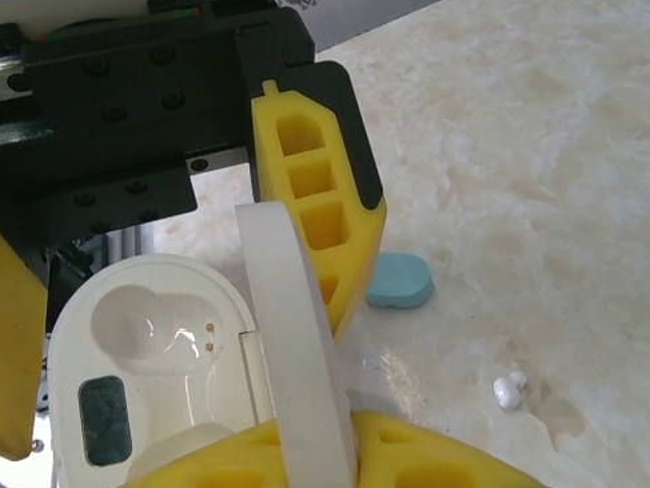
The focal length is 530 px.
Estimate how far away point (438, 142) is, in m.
0.522
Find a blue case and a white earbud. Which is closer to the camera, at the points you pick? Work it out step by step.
Blue case: at (398, 280), depth ≈ 41.2 cm
White earbud: at (509, 387), depth ≈ 35.1 cm
Compare the depths: 35.1 < 41.2
Answer: white earbud
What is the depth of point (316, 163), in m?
0.123
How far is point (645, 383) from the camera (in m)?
0.338
